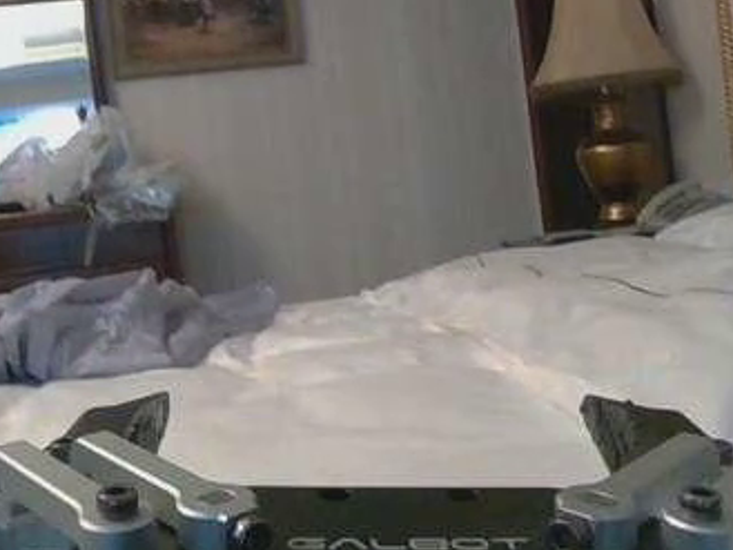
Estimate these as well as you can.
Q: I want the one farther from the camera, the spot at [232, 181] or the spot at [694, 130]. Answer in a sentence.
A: Of the spot at [232, 181] and the spot at [694, 130], the one with the larger depth is the spot at [232, 181].
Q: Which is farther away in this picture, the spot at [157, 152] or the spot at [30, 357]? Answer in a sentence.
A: Comparing the spot at [157, 152] with the spot at [30, 357], the object at greater depth is the spot at [157, 152].
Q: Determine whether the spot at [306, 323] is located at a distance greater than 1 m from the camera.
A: yes
